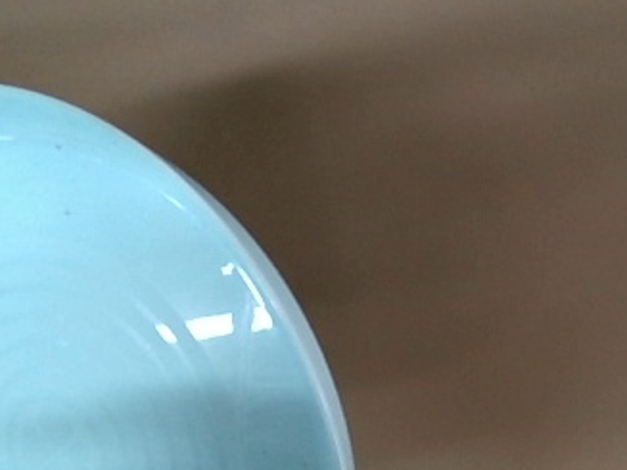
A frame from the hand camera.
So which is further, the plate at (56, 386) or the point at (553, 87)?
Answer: the point at (553, 87)
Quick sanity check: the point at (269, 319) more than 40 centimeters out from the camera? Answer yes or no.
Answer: no
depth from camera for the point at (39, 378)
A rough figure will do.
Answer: about 20 centimeters
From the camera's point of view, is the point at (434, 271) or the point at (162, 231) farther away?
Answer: the point at (434, 271)
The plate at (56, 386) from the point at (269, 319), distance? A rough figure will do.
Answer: about 7 centimeters
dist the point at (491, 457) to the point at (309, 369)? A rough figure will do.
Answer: about 39 centimeters
